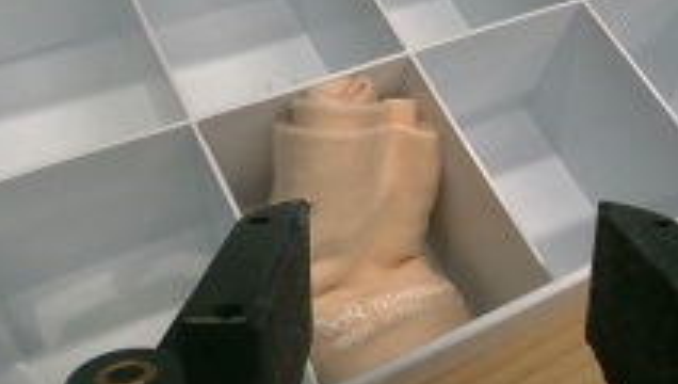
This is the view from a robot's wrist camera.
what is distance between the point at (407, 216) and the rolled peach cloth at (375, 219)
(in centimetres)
1.2 centimetres.
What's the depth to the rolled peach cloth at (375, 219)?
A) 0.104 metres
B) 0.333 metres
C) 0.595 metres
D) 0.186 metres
D)
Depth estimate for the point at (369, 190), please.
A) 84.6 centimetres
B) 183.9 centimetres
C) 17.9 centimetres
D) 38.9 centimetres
C)
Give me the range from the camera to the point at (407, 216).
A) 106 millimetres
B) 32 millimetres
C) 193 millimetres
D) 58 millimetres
C)
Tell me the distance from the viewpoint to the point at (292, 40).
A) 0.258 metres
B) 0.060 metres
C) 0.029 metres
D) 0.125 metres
A)
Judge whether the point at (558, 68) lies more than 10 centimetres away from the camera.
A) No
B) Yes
B)
